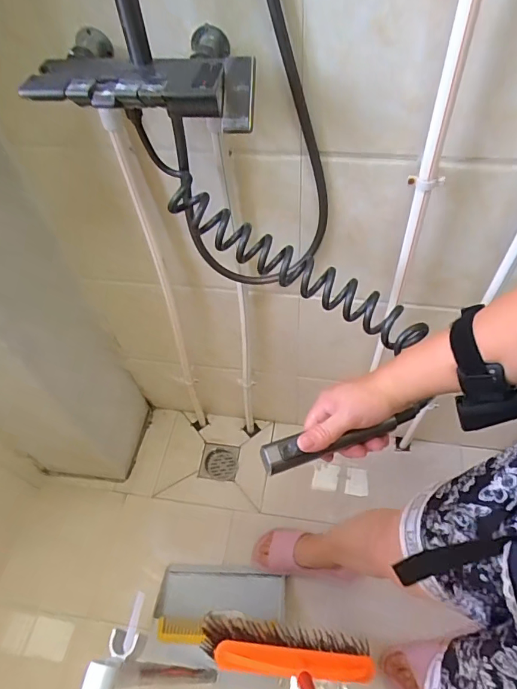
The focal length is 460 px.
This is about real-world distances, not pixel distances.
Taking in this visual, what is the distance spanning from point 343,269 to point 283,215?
0.159 meters

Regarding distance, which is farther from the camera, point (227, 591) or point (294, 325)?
point (227, 591)

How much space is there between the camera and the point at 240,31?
56.1cm

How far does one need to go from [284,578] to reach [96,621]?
18.45 inches

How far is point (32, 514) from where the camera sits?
3.850 ft

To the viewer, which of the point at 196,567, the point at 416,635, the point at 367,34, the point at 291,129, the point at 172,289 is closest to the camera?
the point at 367,34

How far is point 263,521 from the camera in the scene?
1219 mm

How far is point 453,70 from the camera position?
0.444 metres

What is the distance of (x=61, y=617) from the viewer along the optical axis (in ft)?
3.649

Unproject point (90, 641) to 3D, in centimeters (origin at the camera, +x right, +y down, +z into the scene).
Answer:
(-40.6, 71.8, 111.8)

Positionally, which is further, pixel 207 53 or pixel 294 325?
pixel 294 325

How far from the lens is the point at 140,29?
0.495m

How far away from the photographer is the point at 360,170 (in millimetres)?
666

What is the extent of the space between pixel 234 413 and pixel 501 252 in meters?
0.868

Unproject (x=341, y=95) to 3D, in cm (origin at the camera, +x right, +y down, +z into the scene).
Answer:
(10.5, -31.3, 58.2)

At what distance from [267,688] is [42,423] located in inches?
30.18

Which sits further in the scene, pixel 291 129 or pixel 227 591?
pixel 227 591

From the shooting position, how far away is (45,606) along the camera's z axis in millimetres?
1105

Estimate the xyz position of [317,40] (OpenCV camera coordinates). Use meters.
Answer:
(0.069, -0.358, 0.545)

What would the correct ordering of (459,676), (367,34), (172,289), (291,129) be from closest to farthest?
1. (459,676)
2. (367,34)
3. (291,129)
4. (172,289)

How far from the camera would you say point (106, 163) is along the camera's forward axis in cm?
73.2

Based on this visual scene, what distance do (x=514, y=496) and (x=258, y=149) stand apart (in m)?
0.544

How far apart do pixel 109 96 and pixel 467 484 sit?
0.590 metres
